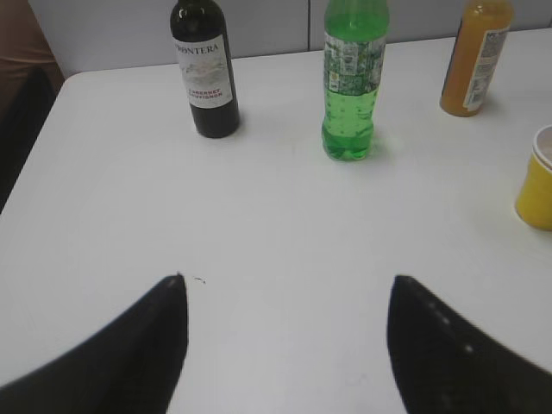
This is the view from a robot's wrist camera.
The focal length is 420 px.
### If this image were projected onto a see-through screen, is the paper cup on the left or right for viewers on the projector's side?
right

### Relative to the paper cup, which way, left or right in the camera view, is the gripper's sideways misalignment?
left

### To drag the orange juice bottle at column 487, row 17 toward the centre of the photo, which way should it be pulled, right or left?
left

